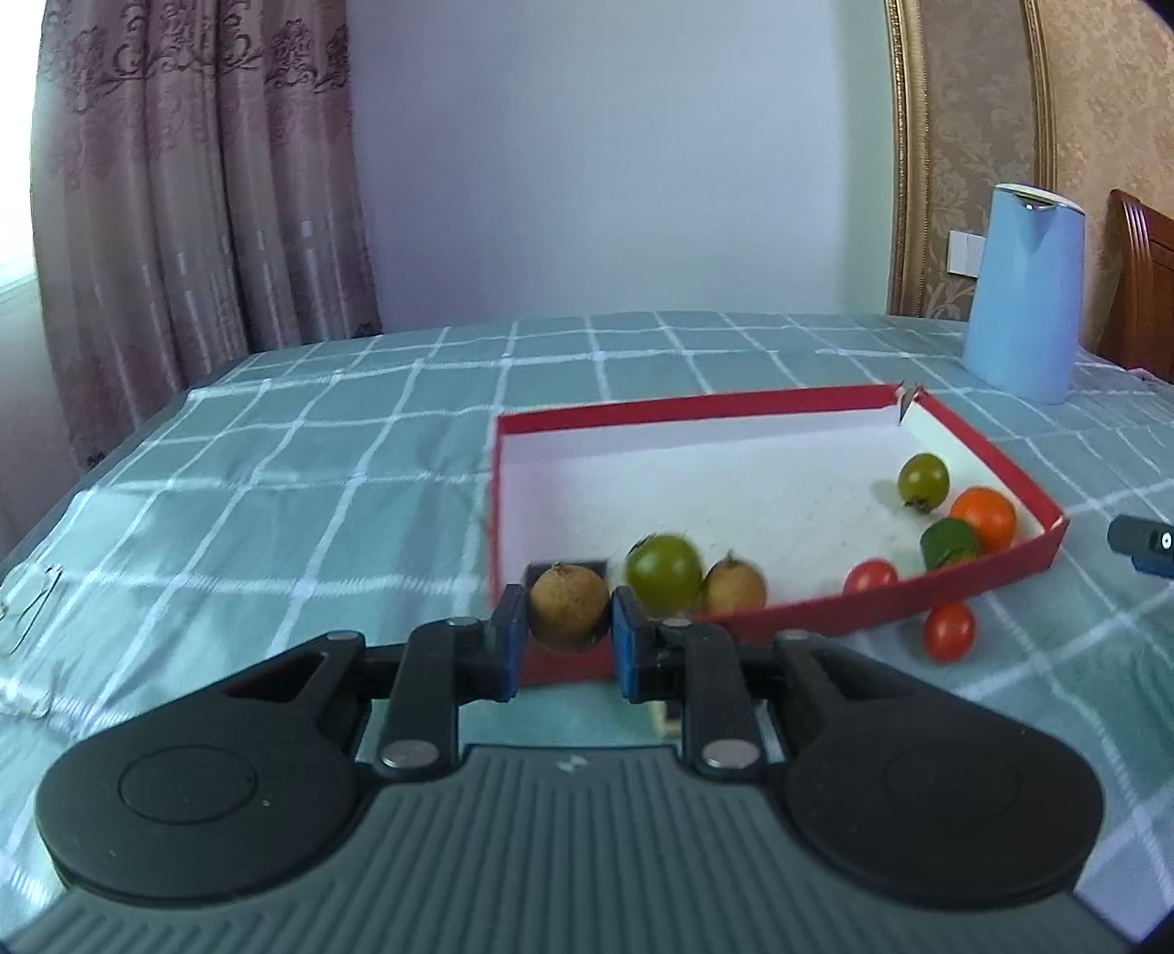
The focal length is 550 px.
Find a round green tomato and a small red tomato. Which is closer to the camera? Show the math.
Round green tomato: pixel (662, 568), depth ≈ 21.7 cm
Small red tomato: pixel (947, 637), depth ≈ 18.1 cm
Comparison: 18.1 < 21.7
Closer: small red tomato
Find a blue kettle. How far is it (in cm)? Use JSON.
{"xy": [1033, 336], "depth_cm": 40.4}
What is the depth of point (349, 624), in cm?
22.8
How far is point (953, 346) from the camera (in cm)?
56.7
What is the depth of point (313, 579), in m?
0.26
